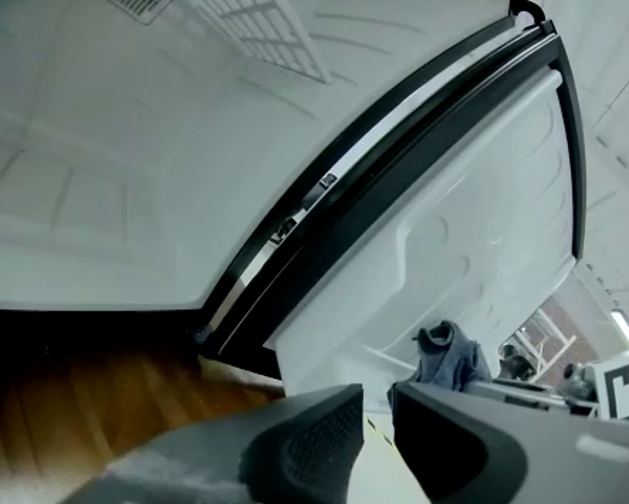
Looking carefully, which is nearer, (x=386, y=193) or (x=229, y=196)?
(x=386, y=193)

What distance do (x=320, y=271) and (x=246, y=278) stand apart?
0.206ft

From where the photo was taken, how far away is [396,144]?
131mm

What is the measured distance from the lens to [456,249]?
18.0cm

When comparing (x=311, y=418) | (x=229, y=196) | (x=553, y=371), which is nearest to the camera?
(x=311, y=418)

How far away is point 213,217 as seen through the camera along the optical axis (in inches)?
7.02

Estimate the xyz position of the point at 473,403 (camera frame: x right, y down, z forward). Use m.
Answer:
(0.055, 0.056, 0.052)

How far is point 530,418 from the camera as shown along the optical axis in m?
0.031

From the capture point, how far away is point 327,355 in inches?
5.28

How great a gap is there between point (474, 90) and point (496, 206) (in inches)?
4.61

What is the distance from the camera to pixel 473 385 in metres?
0.149

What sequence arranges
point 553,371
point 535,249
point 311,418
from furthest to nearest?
1. point 553,371
2. point 535,249
3. point 311,418

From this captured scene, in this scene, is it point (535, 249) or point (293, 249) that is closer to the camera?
point (293, 249)

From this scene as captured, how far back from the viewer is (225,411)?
0.568 feet

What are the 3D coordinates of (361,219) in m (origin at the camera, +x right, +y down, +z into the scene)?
(0.033, -0.024, 0.151)

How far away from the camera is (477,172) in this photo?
0.463ft

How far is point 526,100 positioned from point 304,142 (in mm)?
183

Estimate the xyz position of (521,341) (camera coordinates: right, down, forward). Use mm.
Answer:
(2561, 1114, 1735)

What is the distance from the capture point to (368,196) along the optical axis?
0.470 feet

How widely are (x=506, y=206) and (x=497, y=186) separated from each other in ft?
0.113

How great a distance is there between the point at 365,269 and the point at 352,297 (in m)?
0.022

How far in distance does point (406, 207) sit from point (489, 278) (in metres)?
0.184

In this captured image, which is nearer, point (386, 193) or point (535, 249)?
point (386, 193)
